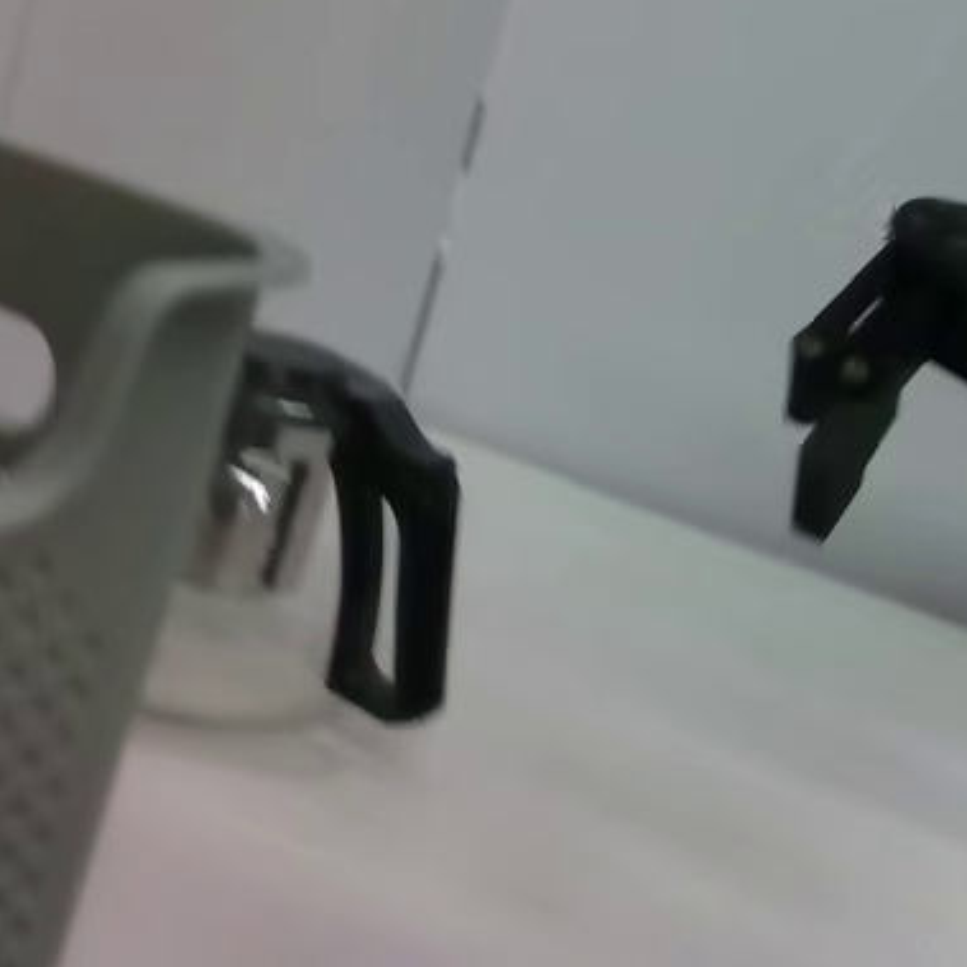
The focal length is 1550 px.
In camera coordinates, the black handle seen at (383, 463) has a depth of 49.6 centimetres.
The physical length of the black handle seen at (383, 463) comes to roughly 10.7 centimetres.
